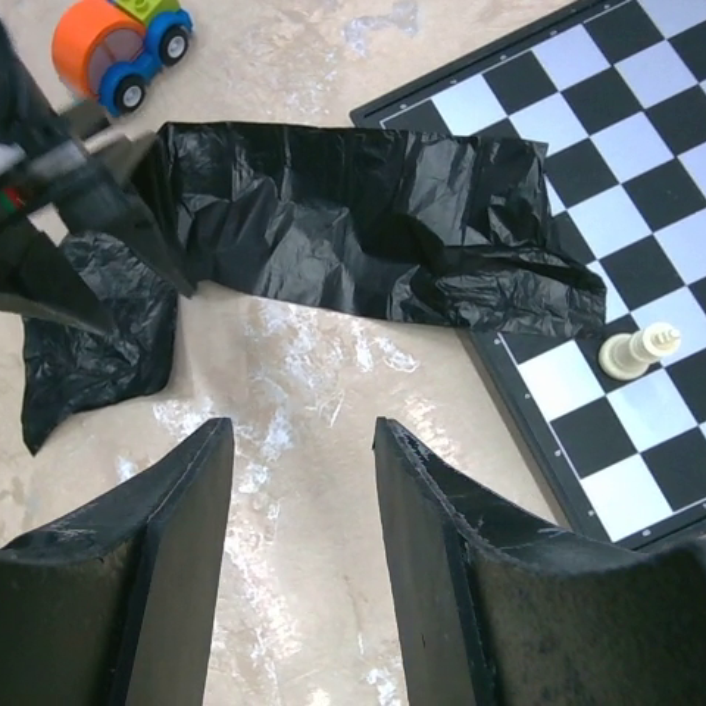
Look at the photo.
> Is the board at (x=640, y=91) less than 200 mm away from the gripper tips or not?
no
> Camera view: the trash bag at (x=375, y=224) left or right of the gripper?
The trash bag at (x=375, y=224)? right.
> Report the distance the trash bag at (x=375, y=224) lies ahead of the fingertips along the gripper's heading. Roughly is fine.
Something like 22 cm.
